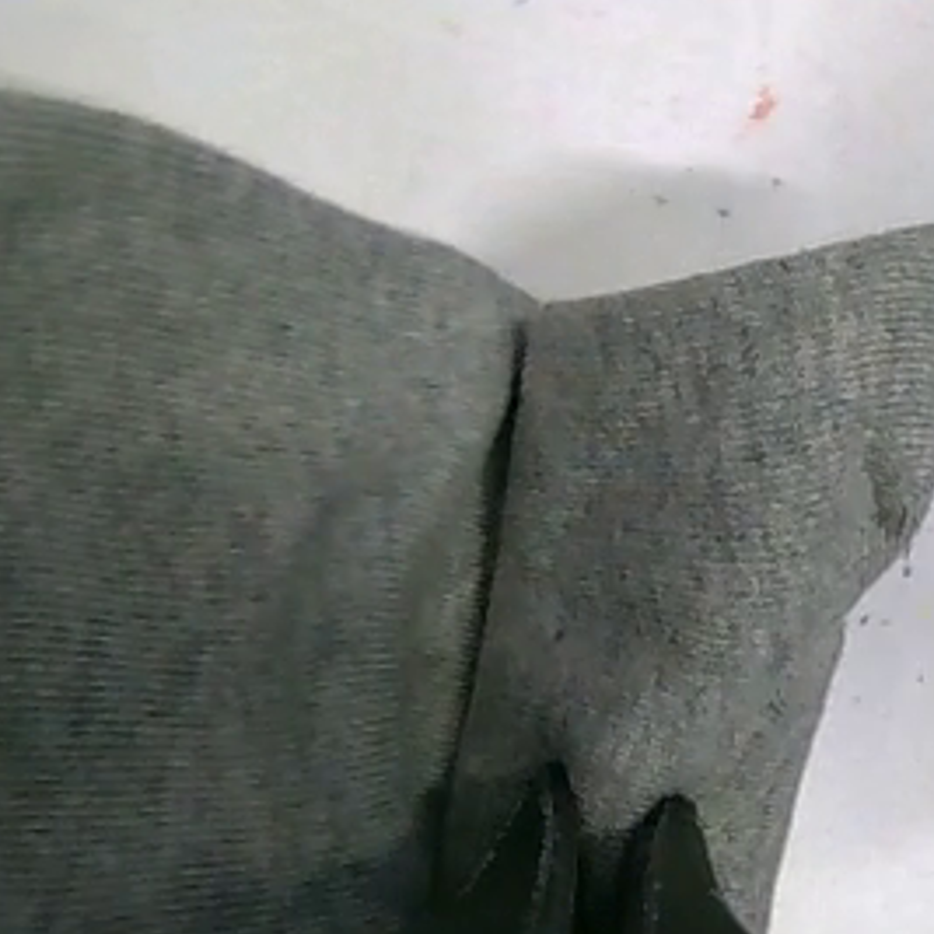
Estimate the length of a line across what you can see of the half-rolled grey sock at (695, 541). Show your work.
Actual span ≈ 4.2 cm
Endpoints: (506, 499), (868, 581)
Apparent span = √((868 - 506)² + (581 - 499)²) = 371 px
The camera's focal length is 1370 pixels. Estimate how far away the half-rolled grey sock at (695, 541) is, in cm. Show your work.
Distance = focal length · actual span / apparent span = 1370 · 4.2 / 371 = 15.5 cm
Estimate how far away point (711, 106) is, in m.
0.191
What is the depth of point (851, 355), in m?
0.148
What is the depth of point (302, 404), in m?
0.140
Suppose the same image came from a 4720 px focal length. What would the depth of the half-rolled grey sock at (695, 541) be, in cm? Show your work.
Distance = focal length · actual span / apparent span = 4720 · 4.2 / 371 = 53.4 cm
